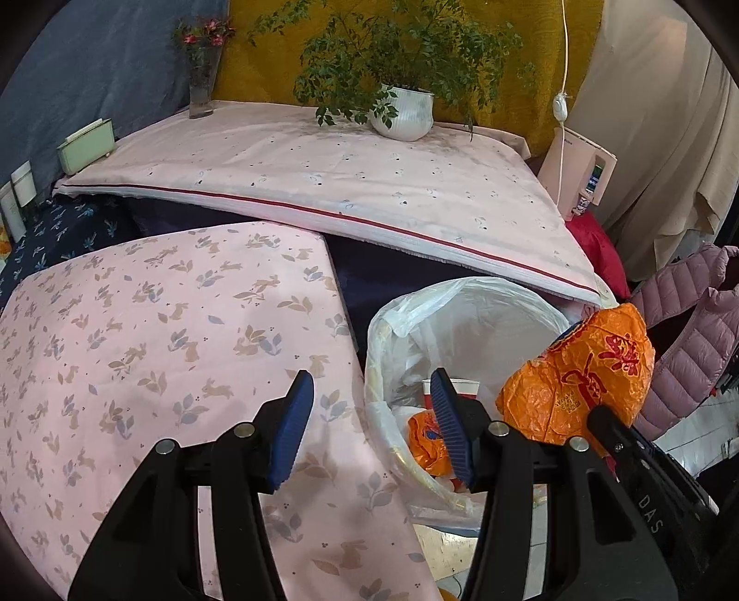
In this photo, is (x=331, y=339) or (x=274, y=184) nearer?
(x=331, y=339)

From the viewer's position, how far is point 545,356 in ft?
0.559

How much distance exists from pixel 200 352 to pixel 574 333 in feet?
1.000

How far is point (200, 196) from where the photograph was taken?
358 millimetres

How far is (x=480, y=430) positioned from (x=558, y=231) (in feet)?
1.667

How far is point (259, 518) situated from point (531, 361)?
18.8 centimetres

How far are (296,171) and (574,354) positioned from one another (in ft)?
1.418

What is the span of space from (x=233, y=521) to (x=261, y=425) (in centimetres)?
3.9

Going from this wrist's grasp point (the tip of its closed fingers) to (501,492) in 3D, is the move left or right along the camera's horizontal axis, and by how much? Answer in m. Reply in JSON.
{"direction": "right", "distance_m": 0.031}

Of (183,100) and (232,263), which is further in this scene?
(183,100)

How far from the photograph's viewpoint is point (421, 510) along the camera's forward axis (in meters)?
0.182

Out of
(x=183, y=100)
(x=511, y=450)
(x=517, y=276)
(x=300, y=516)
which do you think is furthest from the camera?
(x=183, y=100)

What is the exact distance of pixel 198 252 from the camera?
309 millimetres

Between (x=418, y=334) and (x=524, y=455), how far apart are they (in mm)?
256

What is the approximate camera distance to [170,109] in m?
0.732

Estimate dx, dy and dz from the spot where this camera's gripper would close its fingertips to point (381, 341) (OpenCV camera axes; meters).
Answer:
(0.010, 0.001, 0.110)

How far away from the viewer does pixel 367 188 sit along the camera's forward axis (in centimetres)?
39.4

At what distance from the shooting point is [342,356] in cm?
24.5

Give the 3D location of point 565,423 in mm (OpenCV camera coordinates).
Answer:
(125, 79, 138)

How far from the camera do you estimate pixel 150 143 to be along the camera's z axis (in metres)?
0.528

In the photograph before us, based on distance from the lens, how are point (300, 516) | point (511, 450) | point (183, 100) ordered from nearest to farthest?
point (511, 450) < point (300, 516) < point (183, 100)

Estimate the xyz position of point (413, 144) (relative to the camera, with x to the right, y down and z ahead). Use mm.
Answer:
(105, -383, 620)

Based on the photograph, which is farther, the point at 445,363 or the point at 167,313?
the point at 445,363

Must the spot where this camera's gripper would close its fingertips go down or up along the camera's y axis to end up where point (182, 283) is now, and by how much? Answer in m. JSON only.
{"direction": "up", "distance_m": 0.053}

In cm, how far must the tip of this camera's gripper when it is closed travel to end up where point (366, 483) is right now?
10.5

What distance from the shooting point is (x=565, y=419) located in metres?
0.139

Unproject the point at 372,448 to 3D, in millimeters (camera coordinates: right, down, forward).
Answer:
(2, 110, 191)
